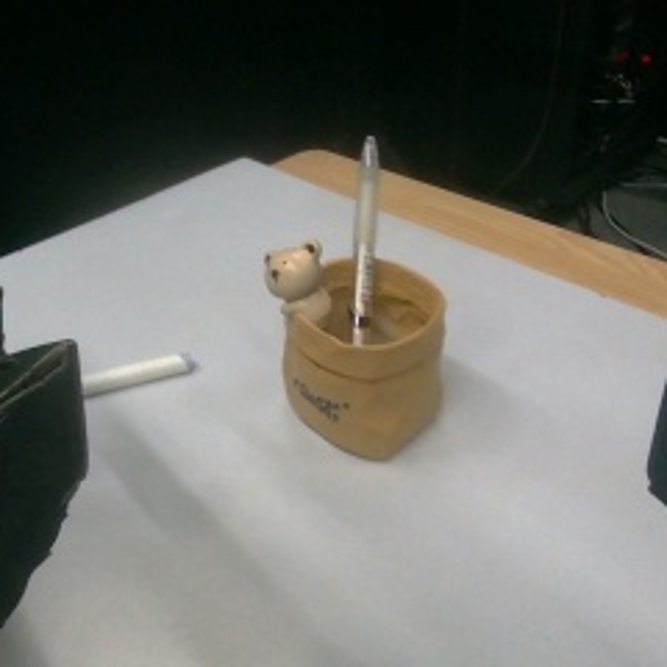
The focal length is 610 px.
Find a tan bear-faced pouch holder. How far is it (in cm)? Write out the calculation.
Pixel: (359, 387)
Endpoints: (284, 355), (437, 362)
Apparent size = sqrt((437 - 284)**2 + (362 - 355)**2) = 153 px
True size ~ 7.5 cm
Distance = focal length * true size / apparent size = 610 * 7.5 / 153 = 29.9 cm
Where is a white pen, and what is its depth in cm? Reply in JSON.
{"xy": [359, 304], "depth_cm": 30.4}
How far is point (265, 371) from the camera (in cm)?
37.1
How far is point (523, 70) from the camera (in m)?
1.378
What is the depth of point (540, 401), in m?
0.329
